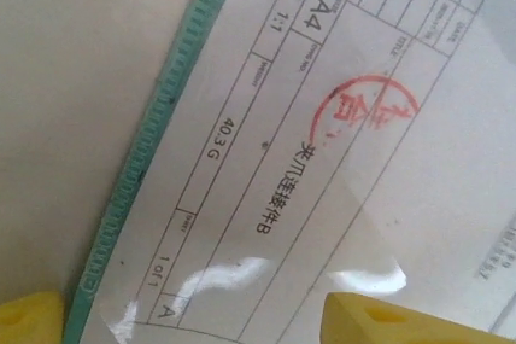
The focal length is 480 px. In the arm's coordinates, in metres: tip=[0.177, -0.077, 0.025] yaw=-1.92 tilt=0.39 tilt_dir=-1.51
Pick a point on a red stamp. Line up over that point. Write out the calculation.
Red stamp: pixel (353, 106)
Spot straight below the gripper: (175, 279)
Gap right in the picture ≈ 0.042 m
Gap up in the picture ≈ 0.036 m
Picture right, in the arm's axes = (cos(yaw), sin(yaw)) = (cos(-1.92), sin(-1.92)) = (-0.342, -0.940)
Picture up, in the arm's axes = (-sin(yaw), cos(yaw)) = (0.940, -0.342)
Move = gap right × picture right + gap up × picture up = 0.042 × (-0.342, -0.940) + 0.036 × (0.940, -0.342) = (0.019, -0.052) m
Goal = tip + move = (0.177, -0.077) + (0.019, -0.052) = (0.196, -0.129) m
Length of the move = √(0.019² + (-0.052)²) = 0.055 m
Lined up before the move (within 0.02 m)? 0.055 ≥ 0.02, so no
